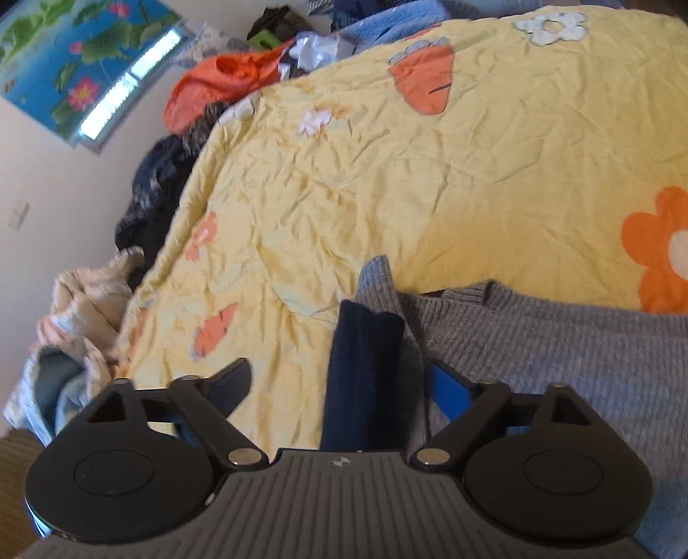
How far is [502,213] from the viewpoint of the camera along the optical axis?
7.99 inches

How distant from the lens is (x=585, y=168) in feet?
0.56

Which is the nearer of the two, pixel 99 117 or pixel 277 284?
pixel 277 284

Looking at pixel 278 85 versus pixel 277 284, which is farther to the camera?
pixel 278 85

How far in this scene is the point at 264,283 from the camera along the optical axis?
12.80 inches

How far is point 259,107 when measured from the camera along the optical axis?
0.53m

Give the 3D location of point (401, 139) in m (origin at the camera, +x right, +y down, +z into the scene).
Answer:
(0.062, -0.149, 0.292)

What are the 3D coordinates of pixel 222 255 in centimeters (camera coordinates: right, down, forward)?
(-15.7, -4.5, 40.9)

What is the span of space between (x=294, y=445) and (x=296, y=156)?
13.19 inches

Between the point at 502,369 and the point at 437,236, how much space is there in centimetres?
11.6

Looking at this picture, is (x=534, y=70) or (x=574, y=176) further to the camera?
(x=534, y=70)

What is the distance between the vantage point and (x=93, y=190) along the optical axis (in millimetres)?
1464

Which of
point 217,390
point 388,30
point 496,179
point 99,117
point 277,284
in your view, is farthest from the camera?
point 99,117

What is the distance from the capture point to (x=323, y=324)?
0.841ft

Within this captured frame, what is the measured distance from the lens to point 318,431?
0.709ft

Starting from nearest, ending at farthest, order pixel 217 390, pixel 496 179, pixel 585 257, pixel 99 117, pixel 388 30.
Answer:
pixel 217 390, pixel 585 257, pixel 496 179, pixel 388 30, pixel 99 117

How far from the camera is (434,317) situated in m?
0.19

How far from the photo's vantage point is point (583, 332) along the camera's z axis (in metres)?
0.13

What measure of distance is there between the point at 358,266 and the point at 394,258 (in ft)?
0.10

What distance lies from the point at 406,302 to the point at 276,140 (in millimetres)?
357

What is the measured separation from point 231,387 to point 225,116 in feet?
1.97

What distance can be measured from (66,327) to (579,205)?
92.0cm

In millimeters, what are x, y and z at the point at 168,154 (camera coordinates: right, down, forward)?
(-520, -408, 811)
